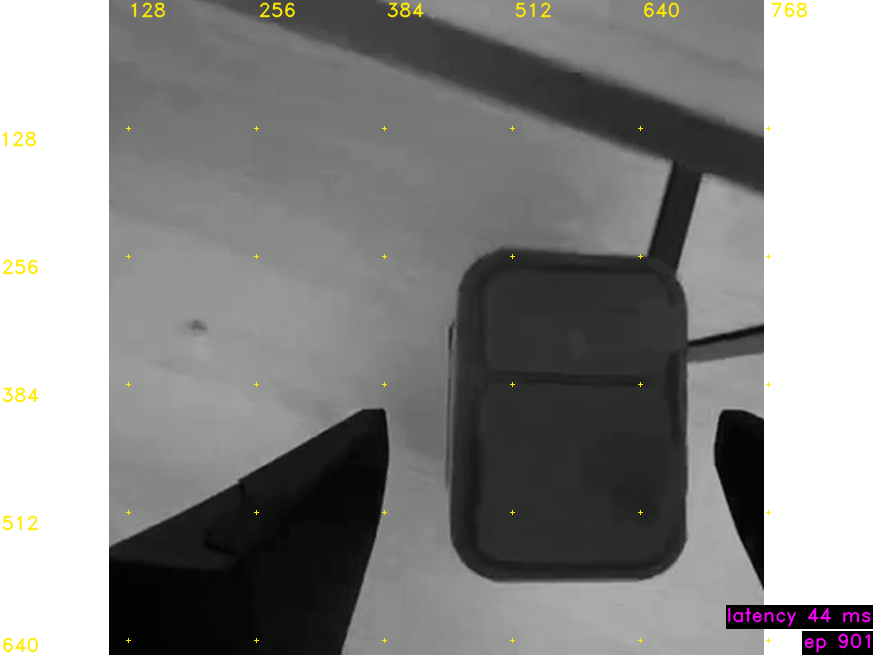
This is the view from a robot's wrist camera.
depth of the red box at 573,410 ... 115 millimetres
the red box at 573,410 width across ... 46 millimetres
